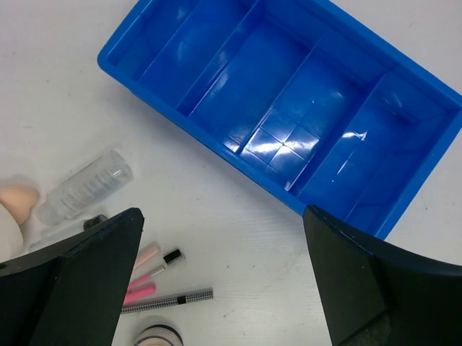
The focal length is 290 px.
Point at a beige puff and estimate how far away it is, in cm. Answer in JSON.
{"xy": [18, 198], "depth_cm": 33.4}
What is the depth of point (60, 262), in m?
0.080
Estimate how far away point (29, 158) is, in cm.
36.4
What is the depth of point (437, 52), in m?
0.382
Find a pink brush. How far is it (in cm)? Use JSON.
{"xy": [148, 290], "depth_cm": 35.3}
